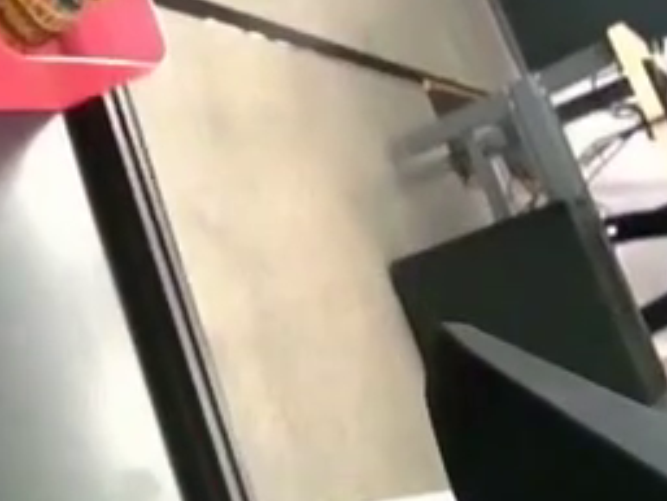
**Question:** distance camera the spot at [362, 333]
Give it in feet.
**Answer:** About 8.1 feet from the camera.

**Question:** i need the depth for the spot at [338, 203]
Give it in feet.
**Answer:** 8.7 feet or so.

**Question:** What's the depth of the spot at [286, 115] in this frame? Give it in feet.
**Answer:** 8.5 feet from the camera.

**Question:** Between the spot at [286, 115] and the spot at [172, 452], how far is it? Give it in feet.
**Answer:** They're about 7.2 feet apart.

